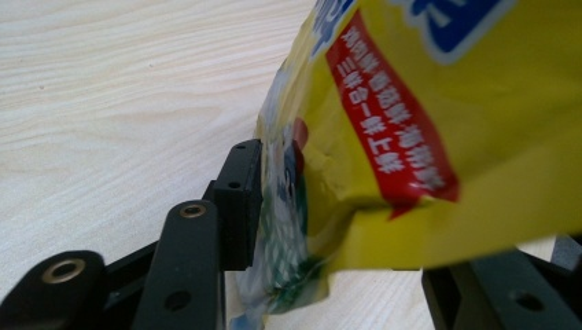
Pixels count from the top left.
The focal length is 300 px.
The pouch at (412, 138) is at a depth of 4.8 cm.
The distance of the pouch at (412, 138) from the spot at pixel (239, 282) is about 11.4 cm.
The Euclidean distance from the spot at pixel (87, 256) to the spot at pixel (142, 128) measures 12.8 cm.
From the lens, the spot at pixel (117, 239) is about 13.6 cm away.
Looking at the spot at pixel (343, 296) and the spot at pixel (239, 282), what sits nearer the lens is the spot at pixel (239, 282).
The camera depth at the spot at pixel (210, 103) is 20.4 cm.
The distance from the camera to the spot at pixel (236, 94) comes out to 21.9 cm.
